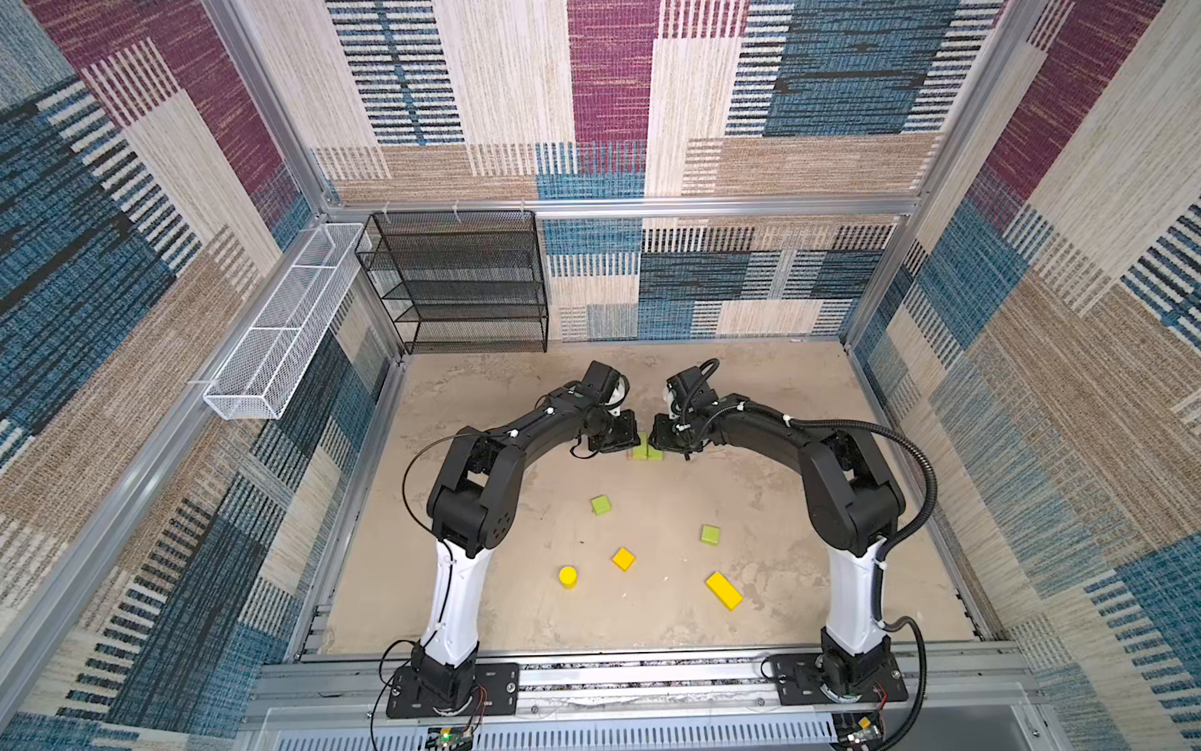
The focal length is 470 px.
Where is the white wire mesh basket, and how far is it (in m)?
(270, 352), 0.753 m
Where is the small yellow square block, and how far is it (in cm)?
(623, 559), 87.2 cm
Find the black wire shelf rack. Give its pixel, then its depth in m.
(450, 283), 1.126 m
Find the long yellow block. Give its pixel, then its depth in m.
(717, 583), 0.846 m
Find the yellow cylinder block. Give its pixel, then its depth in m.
(569, 577), 0.832 m
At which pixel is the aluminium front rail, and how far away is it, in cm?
(983, 699), 73.9 cm
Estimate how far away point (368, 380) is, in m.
1.142
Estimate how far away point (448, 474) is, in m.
0.577
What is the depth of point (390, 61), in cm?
76.2
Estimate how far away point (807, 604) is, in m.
0.828
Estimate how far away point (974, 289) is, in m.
0.845
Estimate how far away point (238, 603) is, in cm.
73.4
